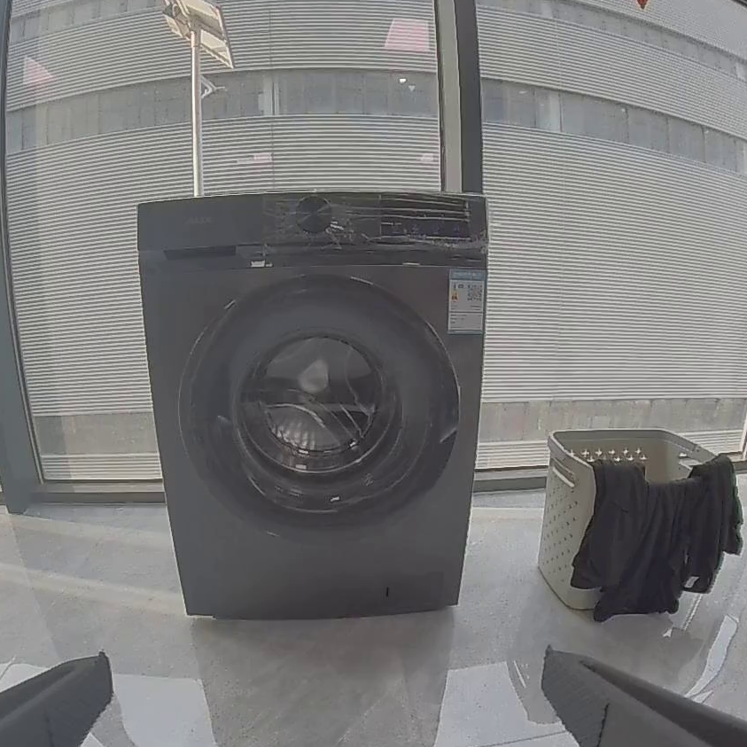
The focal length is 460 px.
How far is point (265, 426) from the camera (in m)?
0.81
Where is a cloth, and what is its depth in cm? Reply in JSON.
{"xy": [657, 540], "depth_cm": 79.2}
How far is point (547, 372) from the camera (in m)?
1.47
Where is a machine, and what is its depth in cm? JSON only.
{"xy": [314, 328], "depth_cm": 75.5}
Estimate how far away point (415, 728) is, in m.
0.67
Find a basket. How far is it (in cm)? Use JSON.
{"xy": [668, 455], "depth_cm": 98.6}
